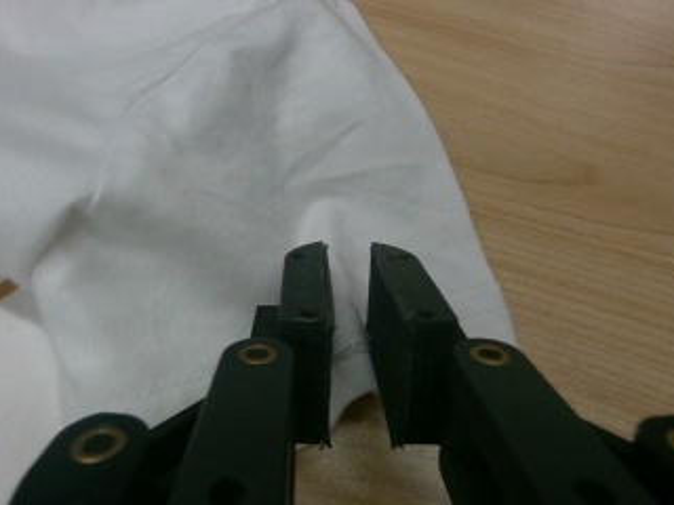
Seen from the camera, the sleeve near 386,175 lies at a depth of 4.6 in.
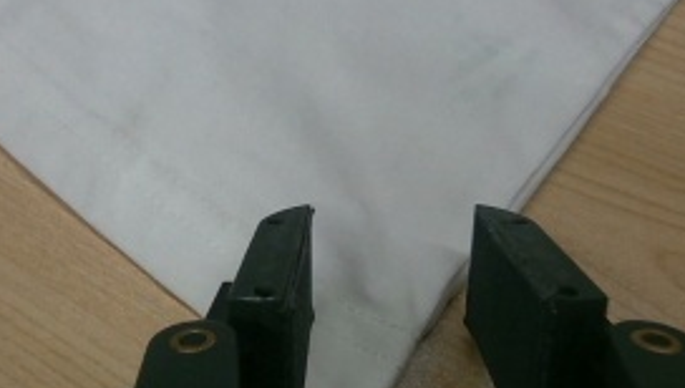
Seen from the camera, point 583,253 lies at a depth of 4.8 in.
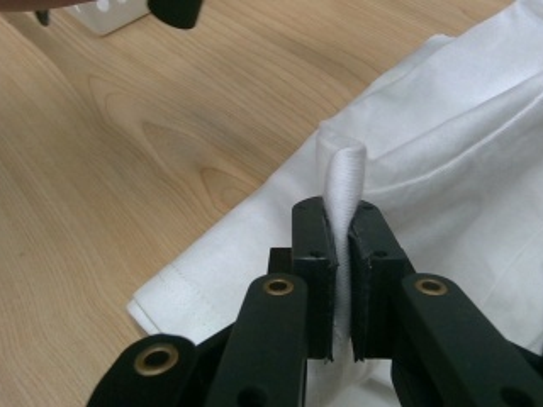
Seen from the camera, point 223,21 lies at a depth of 11.3 in.
